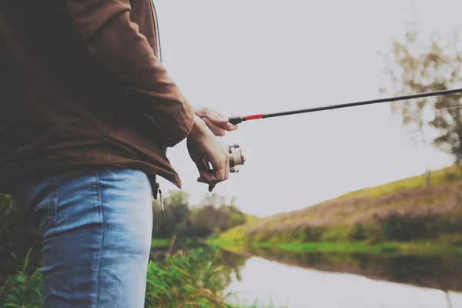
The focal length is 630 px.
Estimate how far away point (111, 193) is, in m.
0.979
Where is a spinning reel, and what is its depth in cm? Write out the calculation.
Pixel: (236, 158)
Opposite edges: (236, 144), (236, 172)
Apparent size = 172 - 144 = 28 px
Actual size: about 6.5 cm
Distance from the camera = focal length * actual size / apparent size = 630 * 6.5 / 28 = 146.2 cm
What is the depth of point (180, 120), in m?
1.070
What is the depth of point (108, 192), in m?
0.978
